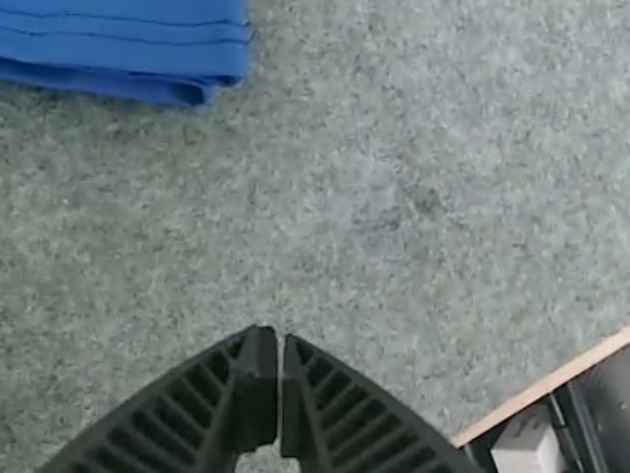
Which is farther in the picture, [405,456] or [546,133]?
[546,133]

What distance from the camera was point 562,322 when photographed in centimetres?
37.0

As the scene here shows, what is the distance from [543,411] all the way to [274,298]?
2.581 feet

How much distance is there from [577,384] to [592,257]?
2.116 ft

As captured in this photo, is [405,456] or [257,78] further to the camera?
[257,78]

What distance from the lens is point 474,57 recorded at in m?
0.350

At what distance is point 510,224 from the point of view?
358mm

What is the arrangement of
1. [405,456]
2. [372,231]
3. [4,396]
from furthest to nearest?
[372,231], [4,396], [405,456]

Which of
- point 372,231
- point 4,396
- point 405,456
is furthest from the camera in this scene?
point 372,231

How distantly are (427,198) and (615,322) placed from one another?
0.398ft

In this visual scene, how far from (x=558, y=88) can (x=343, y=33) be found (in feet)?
0.375

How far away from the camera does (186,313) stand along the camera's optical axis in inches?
11.54

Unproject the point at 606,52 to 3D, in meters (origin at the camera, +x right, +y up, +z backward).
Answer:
(0.142, 0.090, -0.382)

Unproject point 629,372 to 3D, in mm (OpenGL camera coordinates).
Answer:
(357, -154, -901)

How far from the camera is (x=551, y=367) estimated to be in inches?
14.47

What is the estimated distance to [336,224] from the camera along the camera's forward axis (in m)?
0.321

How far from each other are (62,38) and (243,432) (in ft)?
0.577

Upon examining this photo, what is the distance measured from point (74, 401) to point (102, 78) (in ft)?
0.369

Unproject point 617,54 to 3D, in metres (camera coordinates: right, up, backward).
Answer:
(0.148, 0.090, -0.385)

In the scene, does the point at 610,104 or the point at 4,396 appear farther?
the point at 610,104

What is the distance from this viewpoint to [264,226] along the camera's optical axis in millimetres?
308

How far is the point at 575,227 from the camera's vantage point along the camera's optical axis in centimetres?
37.4

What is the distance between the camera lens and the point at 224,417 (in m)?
0.109
